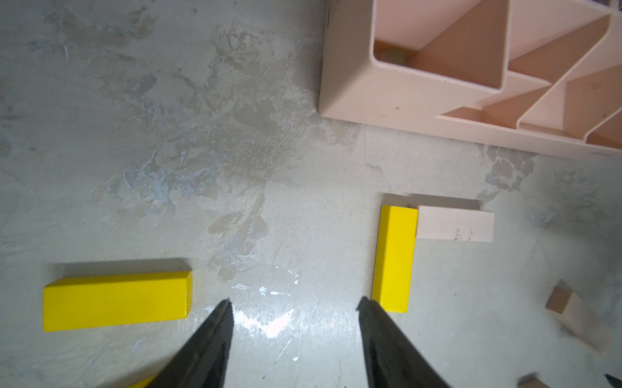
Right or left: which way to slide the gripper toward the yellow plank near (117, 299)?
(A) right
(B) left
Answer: B
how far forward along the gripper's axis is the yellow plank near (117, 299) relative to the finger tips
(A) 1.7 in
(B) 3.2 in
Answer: A
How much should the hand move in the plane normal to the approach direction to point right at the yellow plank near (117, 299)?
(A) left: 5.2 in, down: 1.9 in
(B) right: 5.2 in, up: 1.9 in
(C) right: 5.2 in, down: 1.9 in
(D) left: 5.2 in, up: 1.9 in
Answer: A
